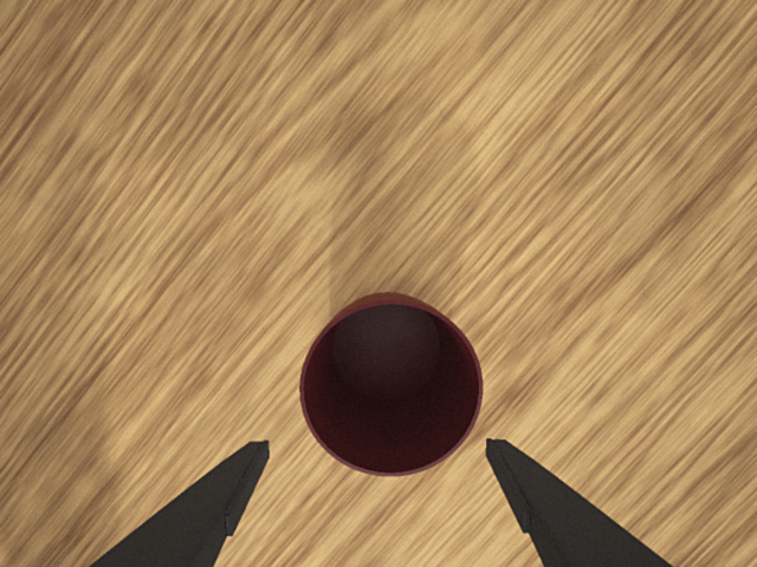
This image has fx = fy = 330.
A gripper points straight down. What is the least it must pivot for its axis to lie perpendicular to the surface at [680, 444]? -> Approximately 0 deg
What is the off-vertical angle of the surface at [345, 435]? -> Approximately 2 deg
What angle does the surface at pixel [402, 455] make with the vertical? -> Approximately 2 deg
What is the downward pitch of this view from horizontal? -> Approximately 84 deg
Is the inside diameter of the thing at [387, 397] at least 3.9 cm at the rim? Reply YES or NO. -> YES
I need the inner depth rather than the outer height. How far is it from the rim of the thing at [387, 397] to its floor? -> Approximately 7.0 cm
